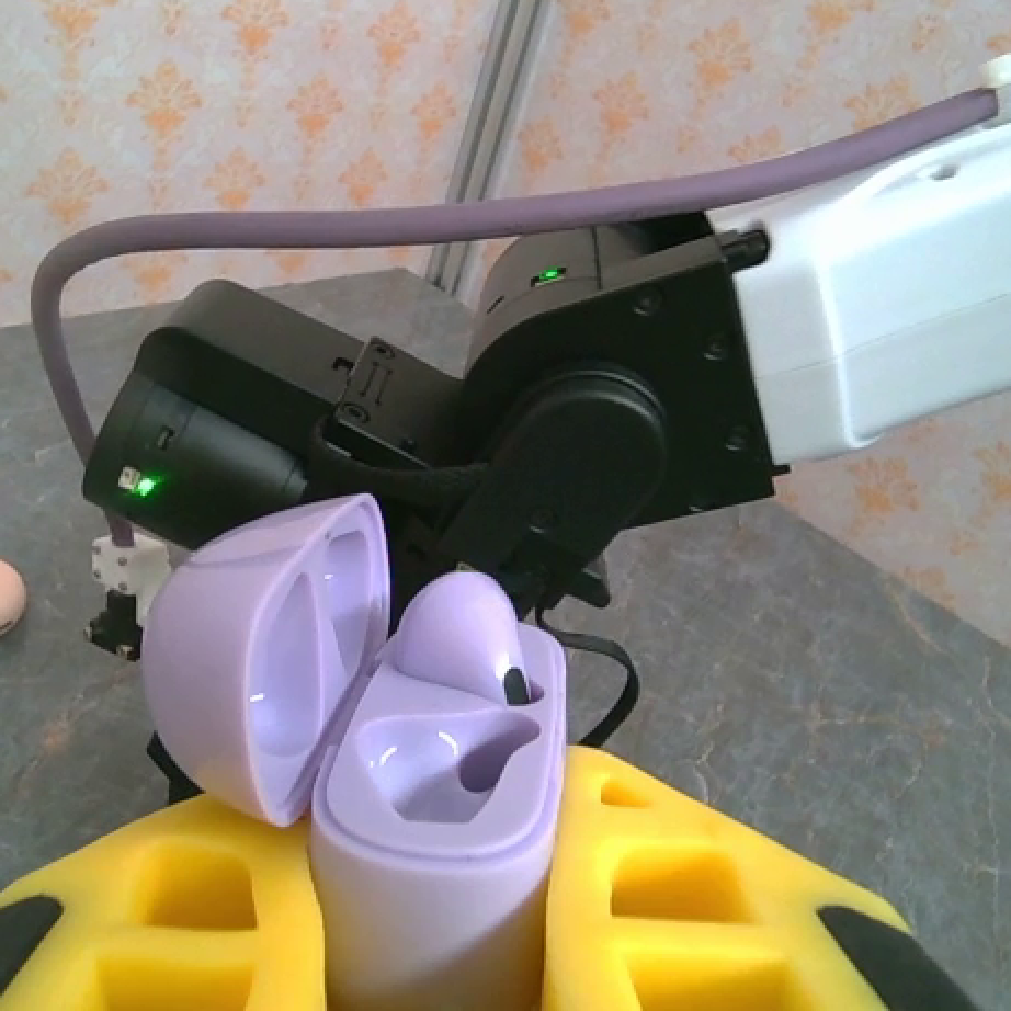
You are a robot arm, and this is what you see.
Q1. Going by the image alone, is the lilac charging case near (281, 702) on the right or the left of the lilac earbud?
A1. left

Q2. Does the lilac earbud have a width below 1 in? Answer yes or no.
A2. yes

